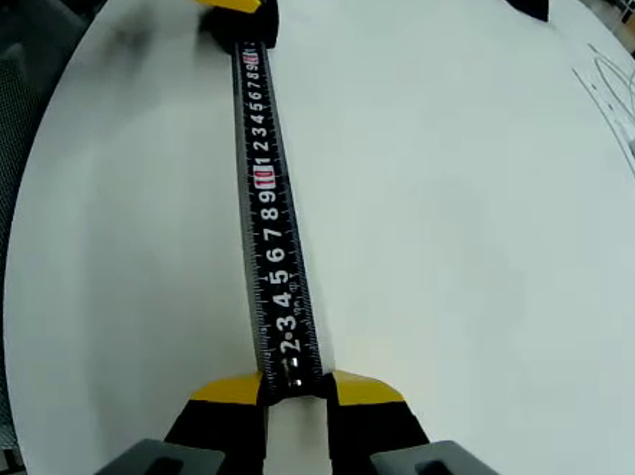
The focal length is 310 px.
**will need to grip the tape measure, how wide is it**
0.9in

